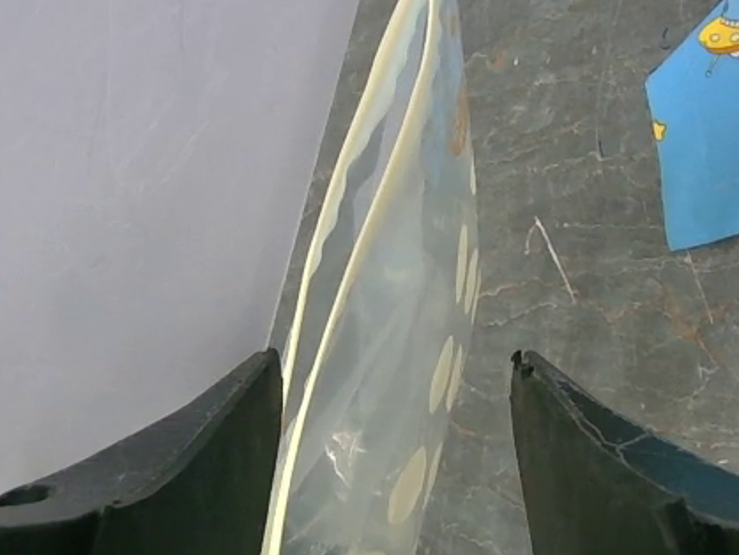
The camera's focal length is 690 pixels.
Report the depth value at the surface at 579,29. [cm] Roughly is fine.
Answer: roughly 44 centimeters
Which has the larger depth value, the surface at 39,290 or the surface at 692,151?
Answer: the surface at 39,290
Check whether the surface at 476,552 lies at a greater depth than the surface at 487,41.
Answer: no
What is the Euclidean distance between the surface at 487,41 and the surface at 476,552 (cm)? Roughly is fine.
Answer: roughly 36 centimeters
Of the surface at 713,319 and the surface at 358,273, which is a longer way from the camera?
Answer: the surface at 713,319
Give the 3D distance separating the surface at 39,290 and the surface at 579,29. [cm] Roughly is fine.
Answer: roughly 57 centimeters
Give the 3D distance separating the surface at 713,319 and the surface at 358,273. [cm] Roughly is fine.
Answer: roughly 24 centimeters
